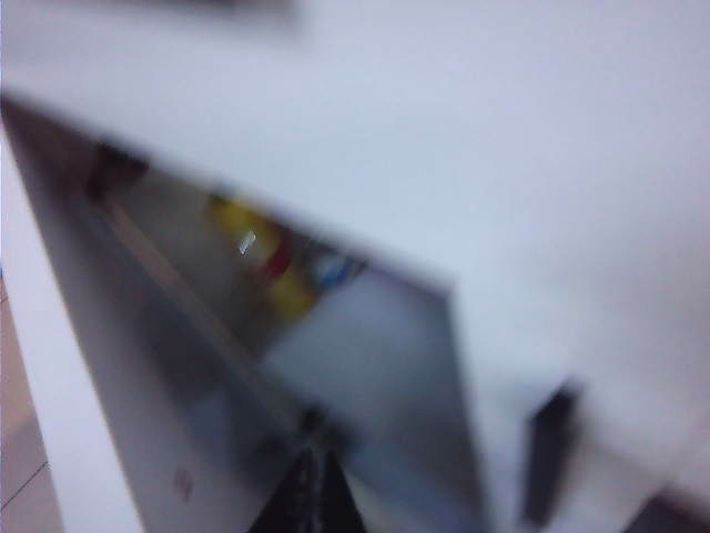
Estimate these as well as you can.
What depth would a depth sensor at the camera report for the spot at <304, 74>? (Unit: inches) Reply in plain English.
4.7 in, roughly.
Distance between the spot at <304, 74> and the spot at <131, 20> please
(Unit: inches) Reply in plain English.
Roughly 2.8 in in a straight line.
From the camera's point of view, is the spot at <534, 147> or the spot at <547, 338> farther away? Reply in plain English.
Farther: the spot at <547, 338>
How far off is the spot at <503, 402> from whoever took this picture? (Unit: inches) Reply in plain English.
The depth is 7.5 in.
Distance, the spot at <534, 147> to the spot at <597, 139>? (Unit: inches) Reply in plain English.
Roughly 0.5 in.
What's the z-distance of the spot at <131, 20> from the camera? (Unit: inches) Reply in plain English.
It's about 6.0 in away.
